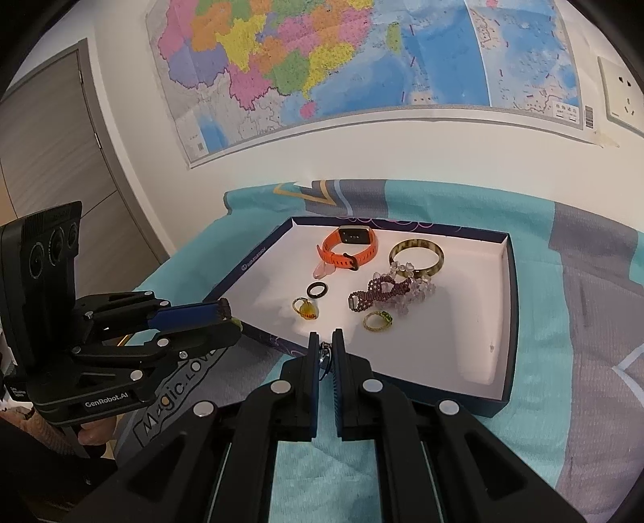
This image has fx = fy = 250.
Q1. Which is farther away in this picture, the point at [451, 366] or the point at [307, 312]?
[A] the point at [451, 366]
[B] the point at [307, 312]
A1. B

Q2. Measure how far the point at [307, 312] and the point at [455, 320] are from each other.
[A] 10 inches
[B] 5 inches
A2. B

Q3. Who's farther from the camera here, the point at [441, 437] or the point at [434, 93]?
[A] the point at [441, 437]
[B] the point at [434, 93]
A3. B

Q4. How far off is the point at [174, 249] from the point at [398, 268]?
[A] 581 inches
[B] 57 inches
[C] 124 inches
[D] 268 inches
A4. B

Q5. Which is the more faraway one, the point at [455, 320] or the point at [174, 249]?
[A] the point at [174, 249]
[B] the point at [455, 320]
A5. A

Q6. The point at [398, 268] — depth?
[A] 9 inches
[B] 5 inches
A6. A

Q7. I'd like to know the distance between the point at [451, 366] and the point at [441, 437].
[A] 2 inches
[B] 22 inches
[C] 10 inches
[D] 5 inches
A7. D

